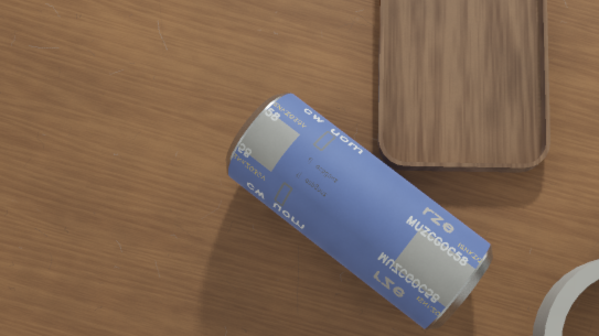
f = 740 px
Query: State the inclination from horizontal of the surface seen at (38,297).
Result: 0°
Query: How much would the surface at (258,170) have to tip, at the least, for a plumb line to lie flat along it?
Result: 50°
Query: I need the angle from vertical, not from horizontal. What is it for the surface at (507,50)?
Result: 90°
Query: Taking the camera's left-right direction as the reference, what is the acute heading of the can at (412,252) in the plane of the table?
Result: 39°
